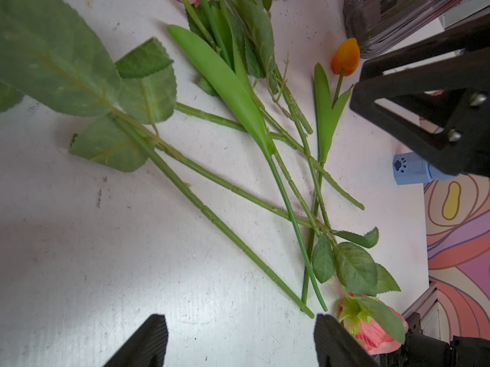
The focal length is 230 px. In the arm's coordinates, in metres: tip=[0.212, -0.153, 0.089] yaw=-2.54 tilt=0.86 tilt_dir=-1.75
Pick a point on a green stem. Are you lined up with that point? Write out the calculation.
Green stem: pixel (137, 138)
Spot straight below the gripper: (166, 287)
Error right in the picture ≈ -0.028 m
Error up in the picture ≈ 0.086 m
Picture right, in the arm's axes = (cos(yaw), sin(yaw)) = (cos(-2.54), sin(-2.54)) = (-0.824, -0.566)
Picture up, in the arm's axes = (-sin(yaw), cos(yaw)) = (0.566, -0.824)
Move = error right · picture right + error up · picture up = -0.028 · (-0.824, -0.566) + 0.086 · (0.566, -0.824) = (0.072, -0.055) m
Goal = tip + move = (0.212, -0.153) + (0.072, -0.055) = (0.284, -0.208) m
Length of the move = √(0.072² + (-0.055)²) = 0.091 m
Lined up (within 0.02 m)? 0.091 ≥ 0.02, so no
